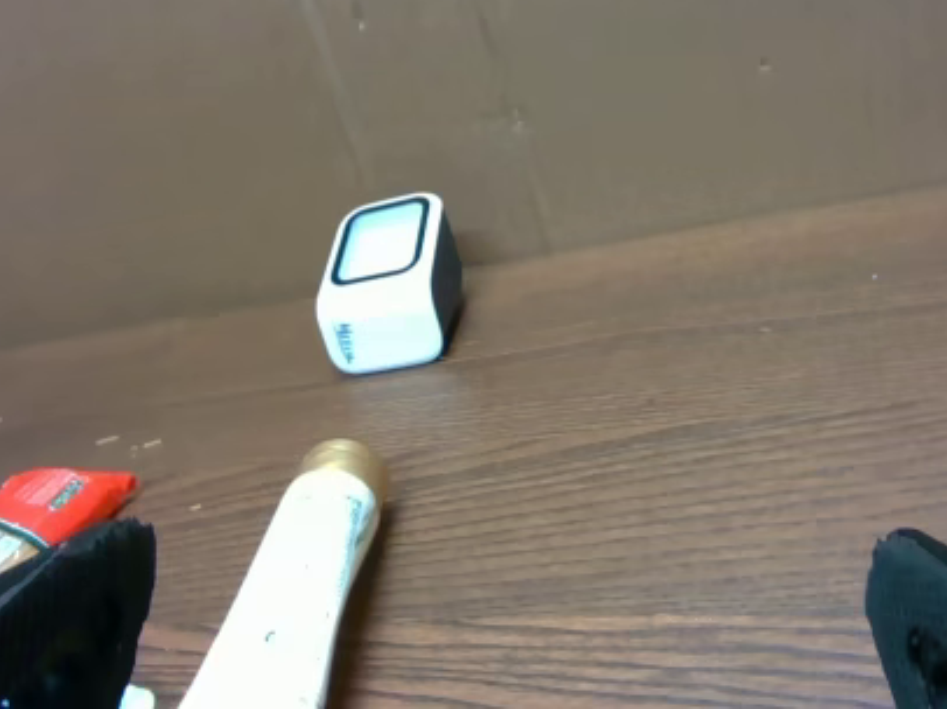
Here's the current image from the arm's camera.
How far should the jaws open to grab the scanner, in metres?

Roughly 0.110m

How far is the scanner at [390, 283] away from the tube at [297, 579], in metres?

Roughly 0.249m

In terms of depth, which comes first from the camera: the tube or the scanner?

The tube

